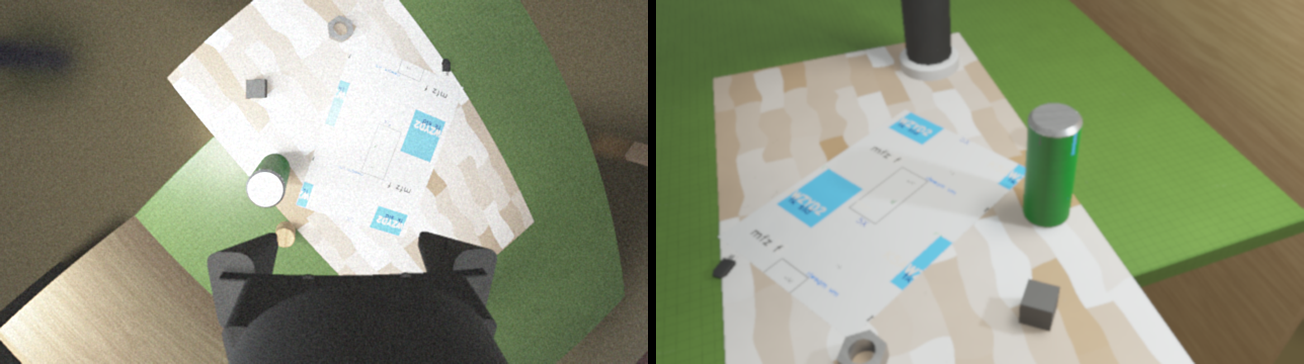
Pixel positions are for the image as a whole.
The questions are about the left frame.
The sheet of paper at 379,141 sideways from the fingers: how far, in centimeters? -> Around 7 centimeters to the right.
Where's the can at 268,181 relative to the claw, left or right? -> Looks like left.
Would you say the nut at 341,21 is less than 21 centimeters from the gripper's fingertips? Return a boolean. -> false
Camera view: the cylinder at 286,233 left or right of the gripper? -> left
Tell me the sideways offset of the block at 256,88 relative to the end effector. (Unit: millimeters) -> Looks like 126 millimeters to the left.
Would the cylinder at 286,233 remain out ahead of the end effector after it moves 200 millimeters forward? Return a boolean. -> true
